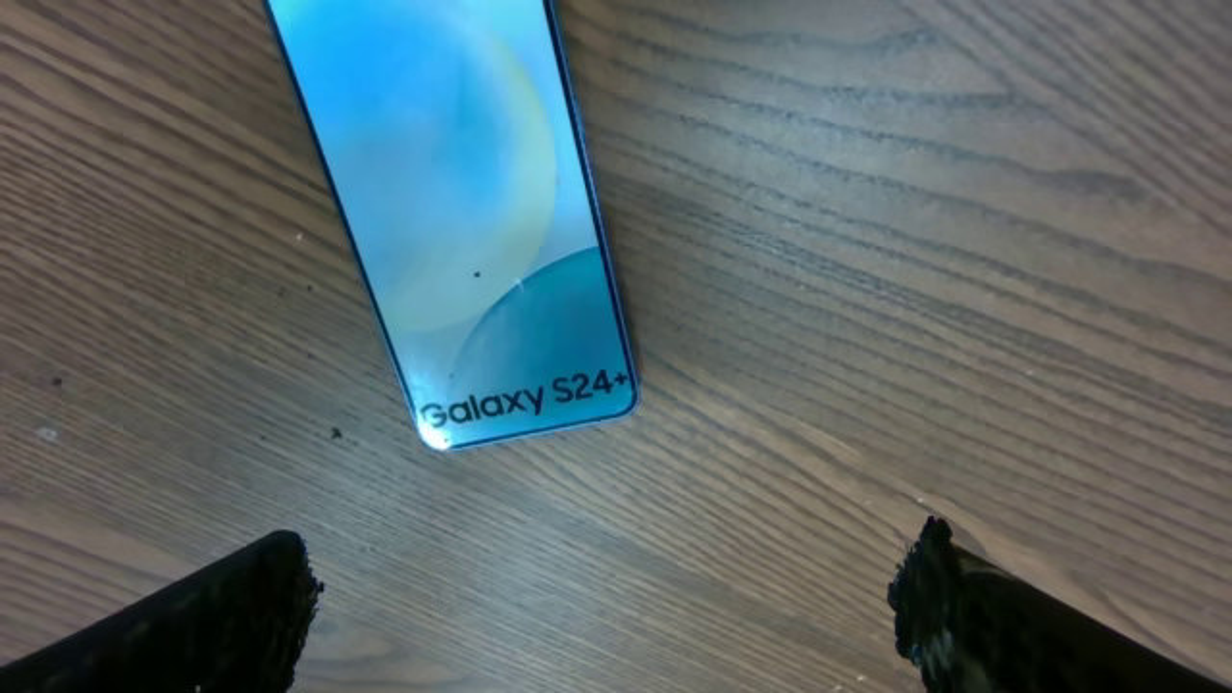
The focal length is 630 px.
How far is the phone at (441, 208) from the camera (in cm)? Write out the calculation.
Real size ≈ 7.2 cm
Edge pixels: (350, 229), (590, 176)
Size in pixels = √((590 - 350)² + (229 - 176)²) = 246 px
Depth = focal length × real size / size in pixels = 630 × 7.2 / 246 = 18.4 cm
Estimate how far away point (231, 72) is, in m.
0.176
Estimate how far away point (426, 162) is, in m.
0.177
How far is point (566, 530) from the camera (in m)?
0.231
